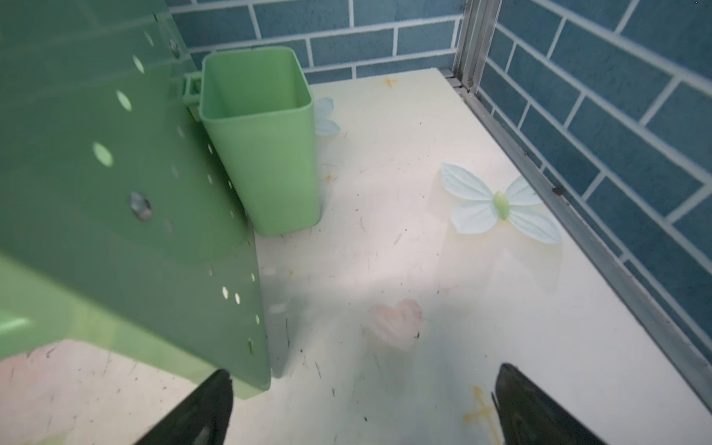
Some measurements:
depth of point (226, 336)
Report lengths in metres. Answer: 0.121m
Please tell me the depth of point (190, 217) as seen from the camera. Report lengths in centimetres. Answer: 12.1cm
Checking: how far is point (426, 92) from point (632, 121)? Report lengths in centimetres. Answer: 21.1cm
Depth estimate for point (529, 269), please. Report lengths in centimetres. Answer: 20.5cm
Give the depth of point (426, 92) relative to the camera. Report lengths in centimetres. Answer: 36.2cm
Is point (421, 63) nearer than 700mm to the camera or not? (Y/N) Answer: Y
